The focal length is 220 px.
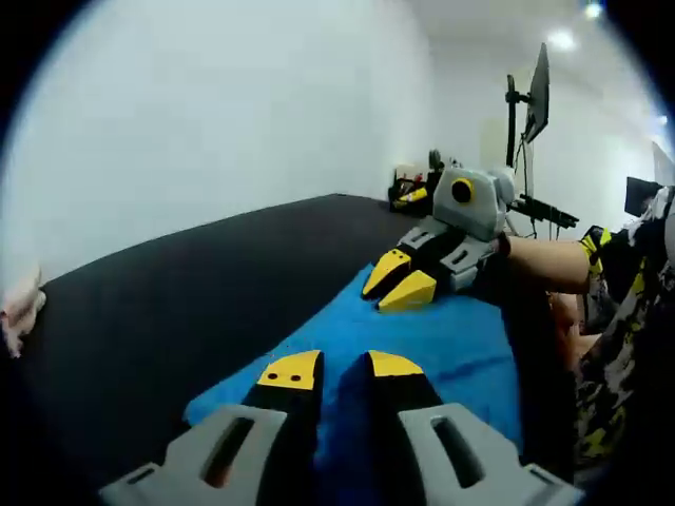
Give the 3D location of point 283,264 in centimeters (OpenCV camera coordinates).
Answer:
(-8.0, 1.5, 29.7)

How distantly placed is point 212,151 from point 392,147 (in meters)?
1.047

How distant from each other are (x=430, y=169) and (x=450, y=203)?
2.193 m

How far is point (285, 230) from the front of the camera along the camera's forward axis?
16.70 inches

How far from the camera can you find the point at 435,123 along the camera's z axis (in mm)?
1887

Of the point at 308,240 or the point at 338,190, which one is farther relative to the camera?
the point at 338,190

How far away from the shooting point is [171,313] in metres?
0.175

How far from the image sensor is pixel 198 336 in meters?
0.157

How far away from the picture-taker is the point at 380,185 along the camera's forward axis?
1.163 metres

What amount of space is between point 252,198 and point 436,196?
48.3cm

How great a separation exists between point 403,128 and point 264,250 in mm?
1314

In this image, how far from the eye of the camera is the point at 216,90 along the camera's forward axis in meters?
0.343

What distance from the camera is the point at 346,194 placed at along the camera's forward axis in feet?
2.833

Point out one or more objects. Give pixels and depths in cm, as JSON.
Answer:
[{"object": "dark worktop", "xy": [210, 284], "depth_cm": 23.4}, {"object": "blue cloth", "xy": [452, 343], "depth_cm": 14.1}]

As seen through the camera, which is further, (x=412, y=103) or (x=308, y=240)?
(x=412, y=103)

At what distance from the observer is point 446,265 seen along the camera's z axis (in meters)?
0.178

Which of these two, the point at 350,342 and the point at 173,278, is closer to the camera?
the point at 350,342

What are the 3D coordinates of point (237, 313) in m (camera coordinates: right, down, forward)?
(-0.101, 0.058, 0.194)
